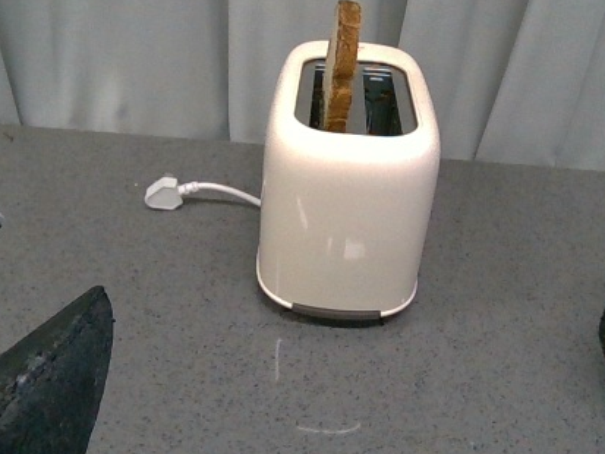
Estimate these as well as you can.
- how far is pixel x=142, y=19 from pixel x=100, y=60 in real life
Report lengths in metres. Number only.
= 0.082
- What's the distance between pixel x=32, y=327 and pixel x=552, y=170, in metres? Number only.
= 0.601
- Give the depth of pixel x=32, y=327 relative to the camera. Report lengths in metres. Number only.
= 0.465
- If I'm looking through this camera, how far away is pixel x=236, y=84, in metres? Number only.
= 0.688
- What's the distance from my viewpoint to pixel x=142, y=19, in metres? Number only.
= 0.653
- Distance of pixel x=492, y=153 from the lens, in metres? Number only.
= 0.710
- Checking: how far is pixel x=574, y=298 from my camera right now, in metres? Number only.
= 0.529
